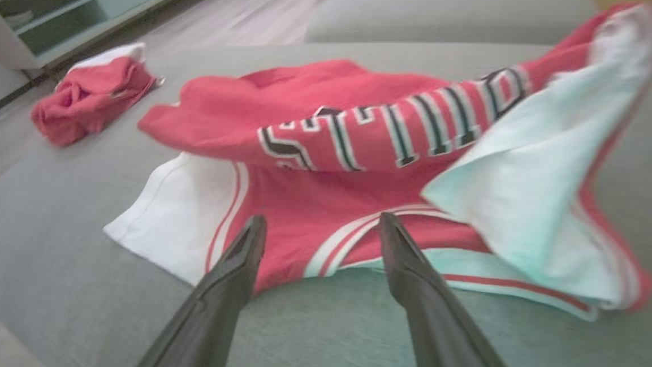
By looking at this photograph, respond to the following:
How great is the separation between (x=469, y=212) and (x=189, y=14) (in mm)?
2712

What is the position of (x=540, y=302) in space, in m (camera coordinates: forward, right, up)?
(0.143, 0.113, -0.063)

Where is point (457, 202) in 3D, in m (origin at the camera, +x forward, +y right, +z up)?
(0.164, 0.077, -0.011)

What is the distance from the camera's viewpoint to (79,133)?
0.346 m

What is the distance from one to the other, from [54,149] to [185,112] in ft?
1.012

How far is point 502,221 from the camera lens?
13.7 cm

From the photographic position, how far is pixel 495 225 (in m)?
0.140

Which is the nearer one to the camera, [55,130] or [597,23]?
[597,23]

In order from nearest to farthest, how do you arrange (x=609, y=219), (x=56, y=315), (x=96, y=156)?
(x=609, y=219)
(x=56, y=315)
(x=96, y=156)

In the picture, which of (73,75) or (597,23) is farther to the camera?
(73,75)

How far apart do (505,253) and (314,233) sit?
0.103 metres

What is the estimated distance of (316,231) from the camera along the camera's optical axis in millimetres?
176

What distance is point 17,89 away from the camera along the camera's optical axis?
1.614m

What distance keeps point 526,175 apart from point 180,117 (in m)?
0.204

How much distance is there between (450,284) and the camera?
15.6 cm

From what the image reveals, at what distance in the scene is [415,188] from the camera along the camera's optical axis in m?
0.187

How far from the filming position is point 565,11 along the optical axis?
1.523 feet

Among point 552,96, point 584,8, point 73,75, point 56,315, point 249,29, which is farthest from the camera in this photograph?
point 249,29

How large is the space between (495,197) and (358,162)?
2.92 inches

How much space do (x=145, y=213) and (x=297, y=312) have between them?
167 mm

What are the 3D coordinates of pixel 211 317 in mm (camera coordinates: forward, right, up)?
(67, -29, -34)

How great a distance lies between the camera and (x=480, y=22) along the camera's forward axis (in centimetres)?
49.0

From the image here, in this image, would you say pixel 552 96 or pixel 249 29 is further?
pixel 249 29
